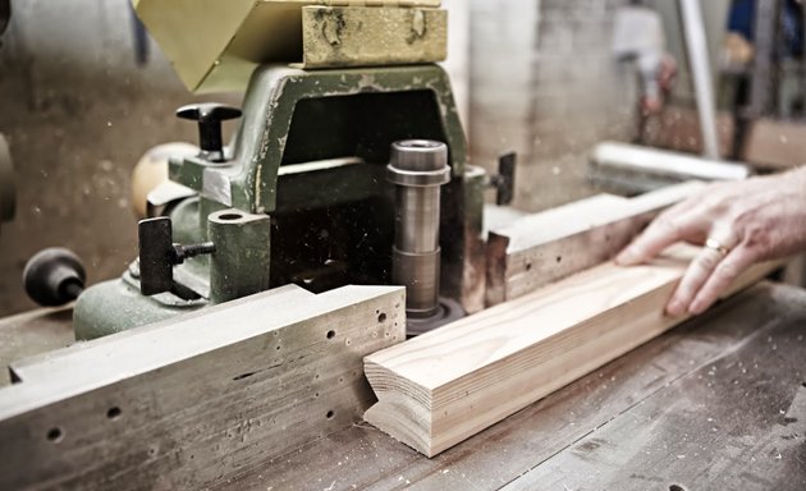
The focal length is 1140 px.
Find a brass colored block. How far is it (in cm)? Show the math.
Location: (372, 36)
Endpoints: (302, 37), (447, 35)
Size in pixels = √((447 - 302)² + (37 - 35)²) = 145 px
Real size ≈ 12.5 cm
Distance from the camera = focal length · real size / size in pixels = 1140 · 12.5 / 145 = 98.3 cm
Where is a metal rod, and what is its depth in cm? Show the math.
Location: (417, 220)
Endpoints: (417, 140), (417, 316)
Size in pixels = 316 - 140 = 176 px
Real size ≈ 15.6 cm
Distance from the camera = focal length · real size / size in pixels = 1140 · 15.6 / 176 = 101.0 cm
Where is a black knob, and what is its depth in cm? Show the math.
Location: (209, 125)
Endpoints: (204, 102), (218, 161)
Size in pixels = √((218 - 204)² + (161 - 102)²) = 61 px
Real size ≈ 5.4 cm
Distance from the camera = focal length · real size / size in pixels = 1140 · 5.4 / 61 = 100.9 cm
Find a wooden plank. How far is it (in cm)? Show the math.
Location: (522, 352)
Endpoints: (365, 417), (768, 264)
Size in pixels = √((768 - 365)² + (417 - 264)²) = 431 px
Real size ≈ 36.8 cm
Distance from the camera = focal length · real size / size in pixels = 1140 · 36.8 / 431 = 97.3 cm
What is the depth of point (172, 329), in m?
0.870
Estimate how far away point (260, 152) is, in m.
0.948
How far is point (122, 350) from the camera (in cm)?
83.7
